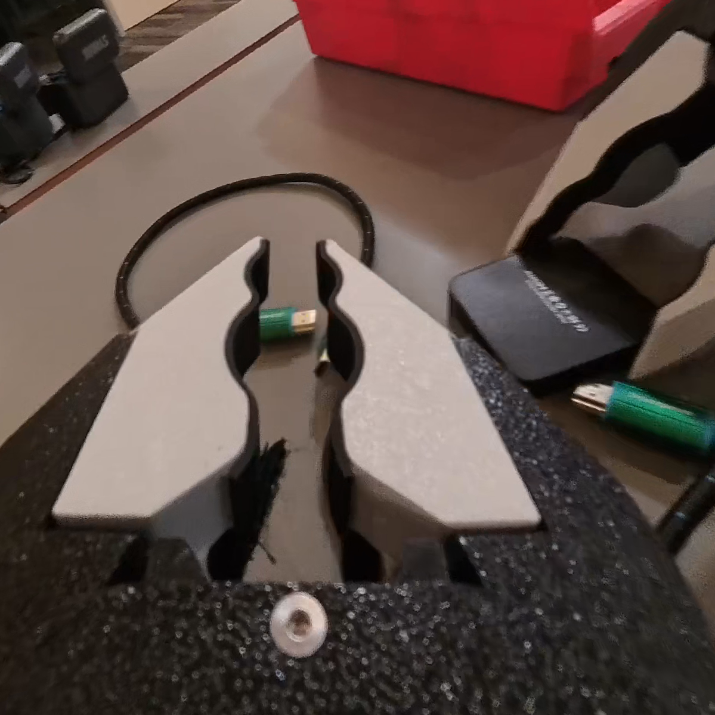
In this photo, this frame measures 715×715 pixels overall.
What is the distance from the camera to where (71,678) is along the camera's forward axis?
0.155ft

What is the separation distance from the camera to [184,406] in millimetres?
78

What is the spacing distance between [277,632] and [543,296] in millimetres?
179

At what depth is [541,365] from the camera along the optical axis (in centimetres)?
18.5

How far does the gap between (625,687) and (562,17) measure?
29.8cm

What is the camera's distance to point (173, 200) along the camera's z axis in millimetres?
325

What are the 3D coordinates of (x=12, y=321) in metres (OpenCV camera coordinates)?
(-0.217, -0.024, 0.272)

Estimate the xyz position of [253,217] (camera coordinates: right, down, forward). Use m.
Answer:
(-0.069, -0.092, 0.294)

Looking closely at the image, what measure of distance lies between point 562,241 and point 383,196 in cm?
10.8

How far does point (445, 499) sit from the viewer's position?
0.072 metres

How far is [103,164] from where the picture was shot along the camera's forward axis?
1.248 ft

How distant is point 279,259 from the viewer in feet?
0.867

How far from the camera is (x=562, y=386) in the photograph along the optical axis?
0.190m

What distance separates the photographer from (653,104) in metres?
0.180

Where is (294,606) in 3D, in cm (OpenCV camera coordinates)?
(-0.8, 2.6, 5.6)
